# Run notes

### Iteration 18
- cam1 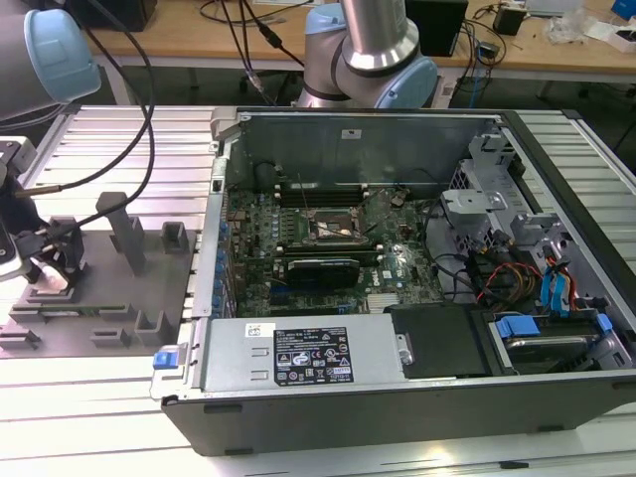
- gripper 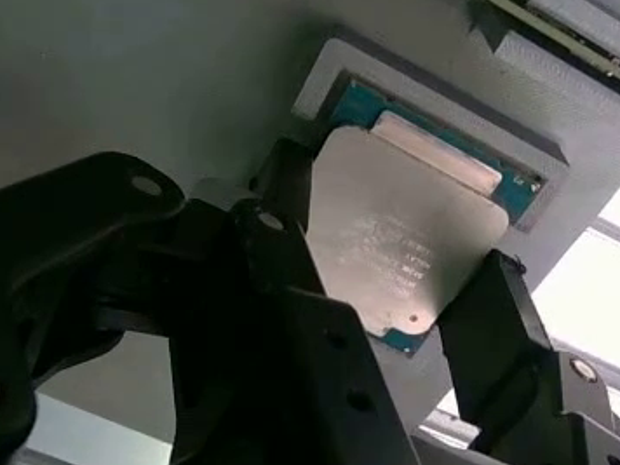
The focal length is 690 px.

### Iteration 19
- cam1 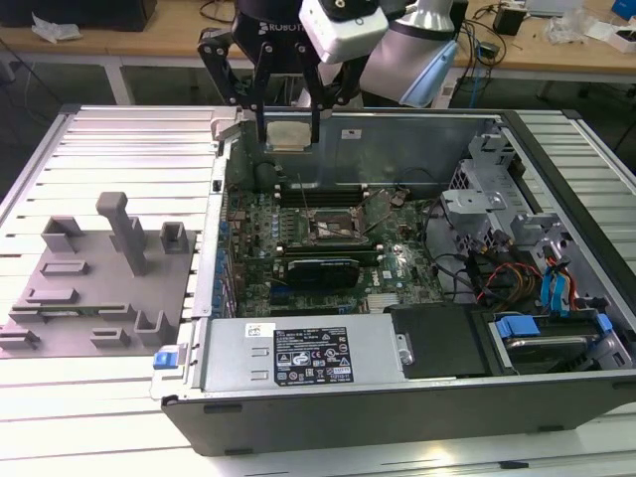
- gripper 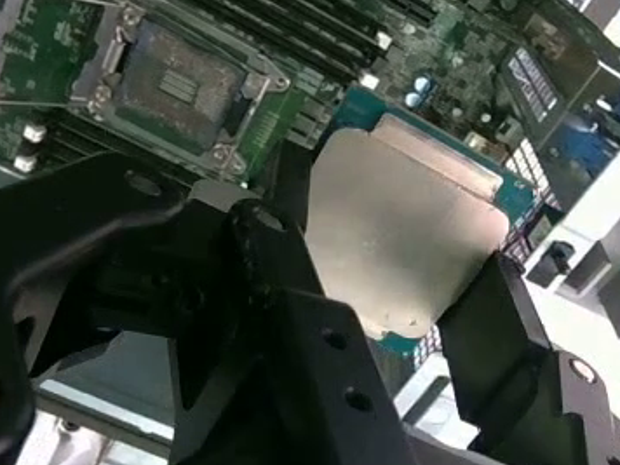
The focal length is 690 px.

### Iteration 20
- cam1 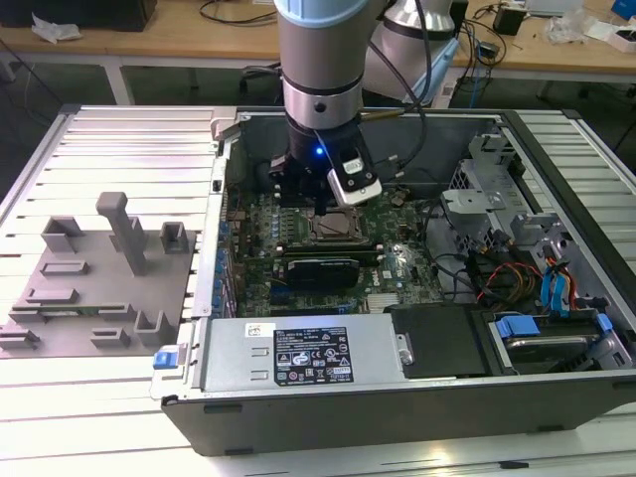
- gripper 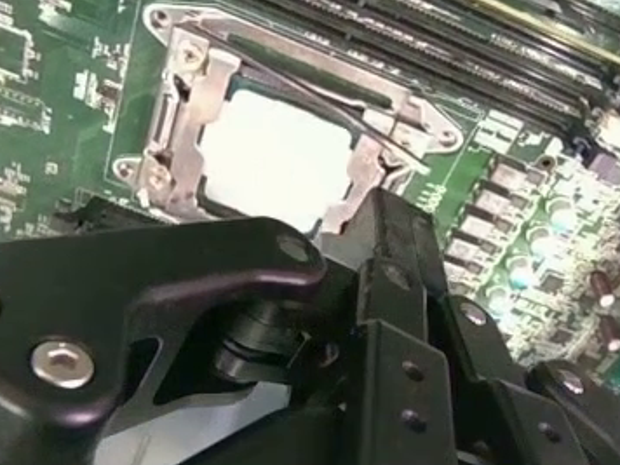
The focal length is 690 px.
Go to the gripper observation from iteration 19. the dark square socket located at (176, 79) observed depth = 15 inches
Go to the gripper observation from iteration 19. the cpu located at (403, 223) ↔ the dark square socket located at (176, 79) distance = 10 inches
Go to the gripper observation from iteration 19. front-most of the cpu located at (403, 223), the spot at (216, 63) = The cpu located at (403, 223)
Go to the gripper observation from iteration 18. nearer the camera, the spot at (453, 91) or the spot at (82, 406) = The spot at (453, 91)
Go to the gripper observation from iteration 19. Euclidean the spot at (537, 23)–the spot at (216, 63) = 6 inches
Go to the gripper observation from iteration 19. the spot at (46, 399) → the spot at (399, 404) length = 6 inches
